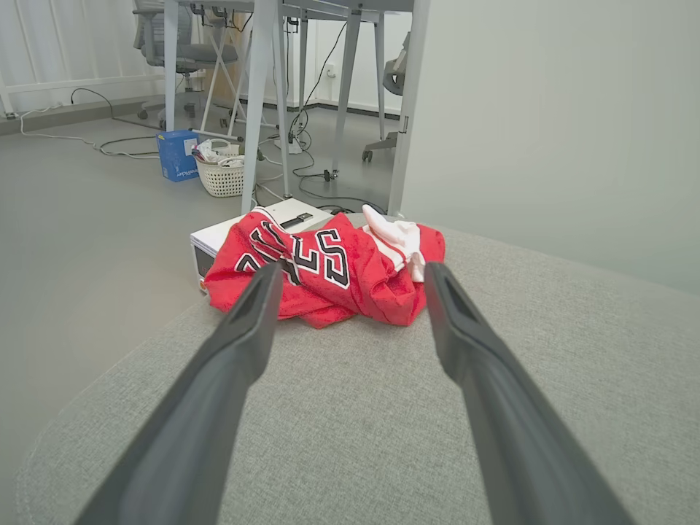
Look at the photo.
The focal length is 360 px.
Prompt: What's the straight distance from point x=528, y=19 over to the basket located at x=222, y=174? Answer in cm.
Response: 111.5 cm

Prompt: What's the straight distance from point x=697, y=175 over to the garment located at x=331, y=270? Answer in cm.
Response: 58.8 cm

Prompt: What's the straight distance from point x=155, y=214 over to point x=363, y=138? Answer in cm.
Response: 148.0 cm

Prompt: What's the straight distance from point x=565, y=150 over to point x=217, y=39? Answer in cm.
Response: 226.9 cm

Prompt: Ranking the garment located at x=331, y=270 and the basket located at x=222, y=174 by distance from the camera, which comes out farther?
Response: the basket

Prompt: Depth of point x=217, y=39 from the viewer? Answer in cm.
Response: 211.1 cm

Prompt: Of point x=565, y=150 and point x=607, y=449, which sits deeper in the scene?
Response: point x=565, y=150

Prompt: Who's closer to the camera, point x=363, y=138 or point x=528, y=19?
Response: point x=528, y=19

